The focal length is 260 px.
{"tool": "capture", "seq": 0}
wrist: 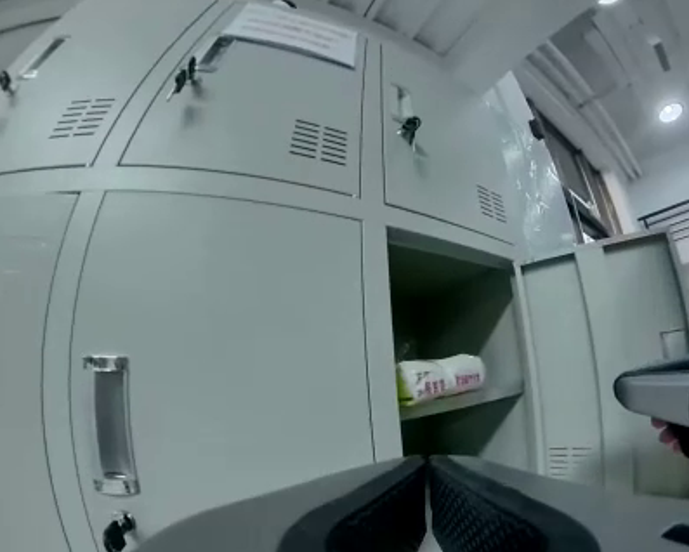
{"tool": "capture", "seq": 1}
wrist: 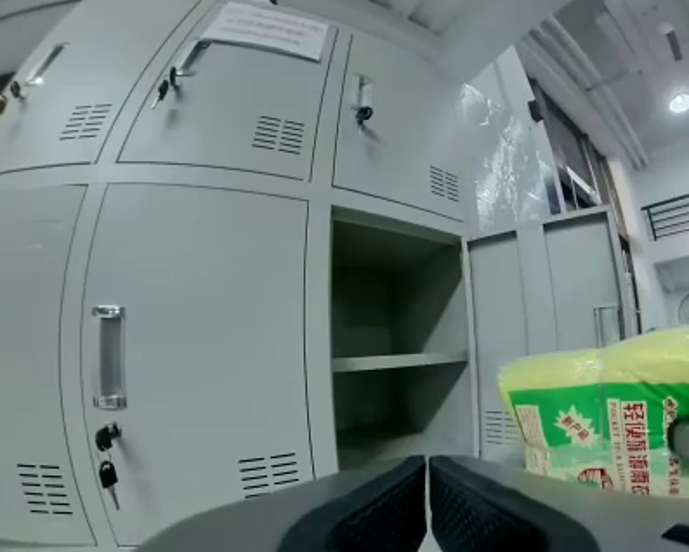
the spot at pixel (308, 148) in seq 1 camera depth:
38.0 cm
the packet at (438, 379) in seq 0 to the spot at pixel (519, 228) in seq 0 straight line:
33.0 cm
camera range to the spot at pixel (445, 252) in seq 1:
54.0 cm
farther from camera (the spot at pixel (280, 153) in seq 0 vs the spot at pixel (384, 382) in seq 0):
the spot at pixel (280, 153) in seq 0
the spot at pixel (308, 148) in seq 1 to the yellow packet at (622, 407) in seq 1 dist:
44.7 cm
